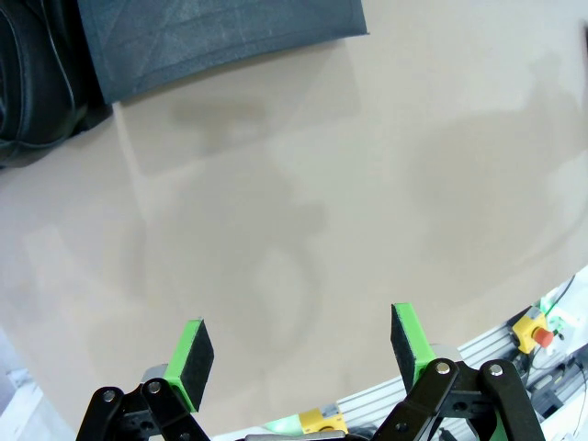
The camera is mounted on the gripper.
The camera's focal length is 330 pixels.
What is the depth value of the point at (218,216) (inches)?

12.1

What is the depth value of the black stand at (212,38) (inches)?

8.3

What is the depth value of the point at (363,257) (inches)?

13.6

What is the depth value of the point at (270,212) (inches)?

12.5

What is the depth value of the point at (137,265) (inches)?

11.9

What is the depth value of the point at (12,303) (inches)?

11.1

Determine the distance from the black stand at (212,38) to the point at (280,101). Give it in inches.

3.8

